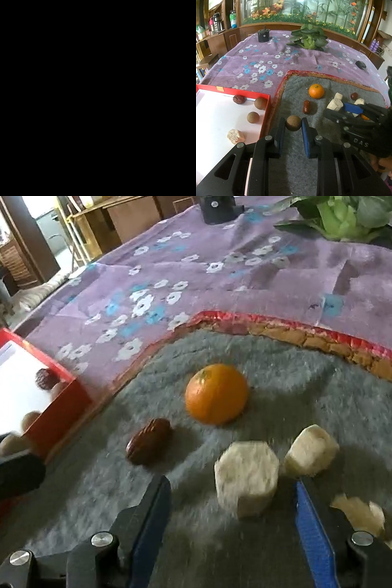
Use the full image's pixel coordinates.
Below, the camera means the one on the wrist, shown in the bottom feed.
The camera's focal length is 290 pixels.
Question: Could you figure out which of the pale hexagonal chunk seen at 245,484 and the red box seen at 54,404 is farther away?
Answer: Farther: the red box

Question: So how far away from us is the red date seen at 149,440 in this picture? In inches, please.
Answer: Estimated at 5.9 in.

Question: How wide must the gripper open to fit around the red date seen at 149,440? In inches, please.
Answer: The red date seen at 149,440: about 0.7 in.

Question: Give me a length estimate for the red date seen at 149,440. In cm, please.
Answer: around 3.0 cm

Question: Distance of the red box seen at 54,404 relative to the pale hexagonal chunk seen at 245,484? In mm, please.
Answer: Somewhere around 140 mm.

